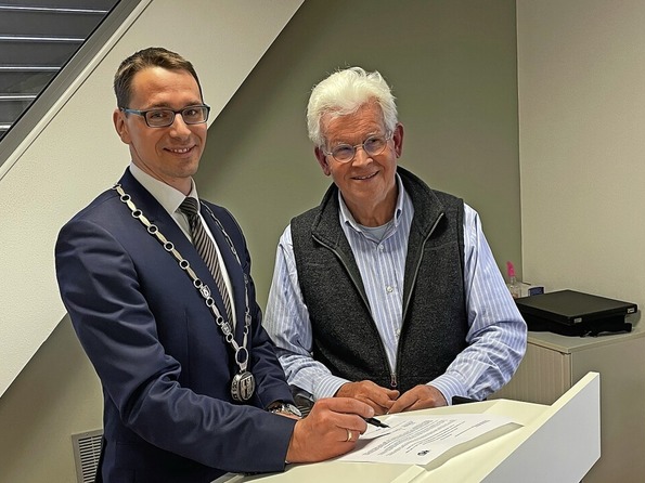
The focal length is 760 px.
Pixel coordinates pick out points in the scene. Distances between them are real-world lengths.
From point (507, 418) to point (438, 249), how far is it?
0.67m

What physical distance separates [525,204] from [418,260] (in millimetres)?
1656

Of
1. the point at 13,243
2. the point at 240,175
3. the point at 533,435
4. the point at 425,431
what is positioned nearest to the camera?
the point at 533,435

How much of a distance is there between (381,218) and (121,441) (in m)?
0.83

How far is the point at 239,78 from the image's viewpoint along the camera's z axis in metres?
2.58

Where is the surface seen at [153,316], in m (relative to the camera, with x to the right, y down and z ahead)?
(-0.29, 0.13, 1.31)

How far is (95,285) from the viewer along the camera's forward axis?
4.15 ft

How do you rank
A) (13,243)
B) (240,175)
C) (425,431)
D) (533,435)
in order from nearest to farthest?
(533,435) < (425,431) < (13,243) < (240,175)

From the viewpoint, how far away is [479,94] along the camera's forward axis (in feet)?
10.5

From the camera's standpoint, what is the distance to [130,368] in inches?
48.7

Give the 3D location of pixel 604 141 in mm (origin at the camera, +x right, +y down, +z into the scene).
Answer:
(1073, -382, 2898)

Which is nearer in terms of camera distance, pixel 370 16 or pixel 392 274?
pixel 392 274

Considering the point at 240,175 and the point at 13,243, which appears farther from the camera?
the point at 240,175

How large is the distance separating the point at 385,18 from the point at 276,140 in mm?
657

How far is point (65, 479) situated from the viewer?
260 cm

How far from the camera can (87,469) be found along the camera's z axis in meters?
2.62

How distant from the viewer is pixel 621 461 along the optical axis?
2784 millimetres

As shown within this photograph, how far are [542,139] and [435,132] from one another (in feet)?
1.51

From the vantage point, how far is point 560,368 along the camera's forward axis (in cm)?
271

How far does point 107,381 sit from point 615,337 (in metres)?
2.05

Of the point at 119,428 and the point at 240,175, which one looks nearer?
the point at 119,428

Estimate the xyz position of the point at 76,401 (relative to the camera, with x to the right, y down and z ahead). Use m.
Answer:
(-0.83, 0.54, 2.60)

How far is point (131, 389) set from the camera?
1.23m
